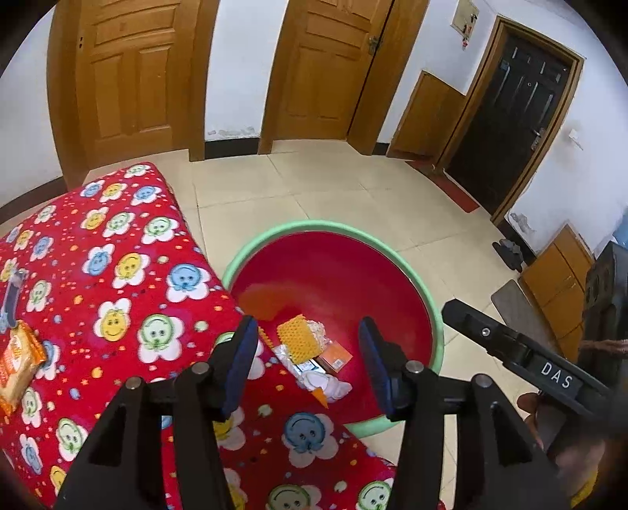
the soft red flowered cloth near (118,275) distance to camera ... 0.160 meters
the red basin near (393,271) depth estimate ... 0.304 meters
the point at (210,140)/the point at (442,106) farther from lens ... The point at (442,106)
